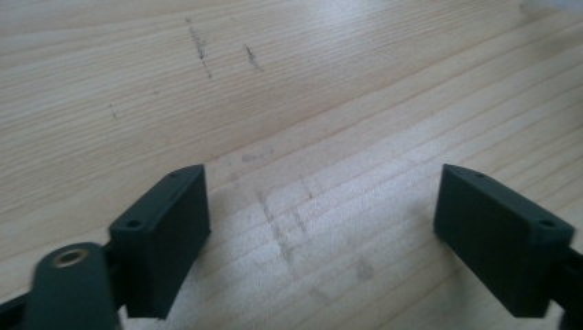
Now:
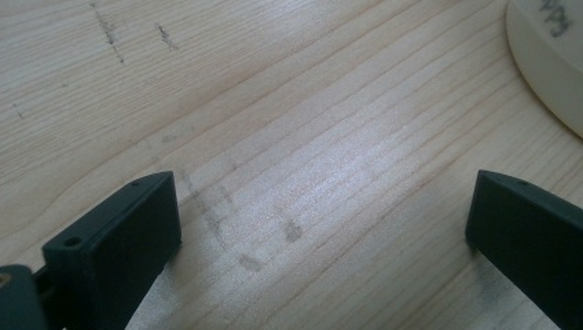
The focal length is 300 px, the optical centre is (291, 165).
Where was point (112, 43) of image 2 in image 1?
[202, 58]
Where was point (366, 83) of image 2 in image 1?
[445, 130]
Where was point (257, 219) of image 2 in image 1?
[329, 252]
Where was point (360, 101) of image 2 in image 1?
[438, 147]
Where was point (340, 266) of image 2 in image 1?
[408, 313]
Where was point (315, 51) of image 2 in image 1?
[396, 91]
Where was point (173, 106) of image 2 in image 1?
[255, 127]
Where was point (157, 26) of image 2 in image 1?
[245, 47]
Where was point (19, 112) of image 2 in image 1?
[114, 112]
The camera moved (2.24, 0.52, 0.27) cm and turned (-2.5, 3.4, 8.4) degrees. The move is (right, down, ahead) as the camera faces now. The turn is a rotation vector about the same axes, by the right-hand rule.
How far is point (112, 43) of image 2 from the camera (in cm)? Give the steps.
Same point in image 1: (202, 58)
Lens distortion: small
With the camera's turn undone = (202, 58) rotated by (2.5, -3.4, -8.4) degrees = (164, 57)
Disparity in x = 164 - 112 = 52 px
Pixels from centre = 164 - 291 = -127 px
Depth = (focal length · move right - pixels from centre · move ahead) / disparity = (300 · 2.24 - (-127) · 0.27) / 52 = (672 - (-34.29)) / 52 = 706.29 / 52 = 13.6 cm
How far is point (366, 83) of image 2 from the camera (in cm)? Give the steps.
Same point in image 1: (445, 130)
Lens distortion: small
With the camera's turn undone = (445, 130) rotated by (2.5, -3.4, -8.4) degrees = (417, 97)
Disparity in x = 417 - 366 = 51 px
Pixels from centre = 417 - 291 = 126 px
Depth = (focal length · move right - pixels from centre · move ahead) / disparity = (300 · 2.24 - 126 · 0.27) / 51 = (672 - 34.02) / 51 = 637.98 / 51 = 12.5 cm
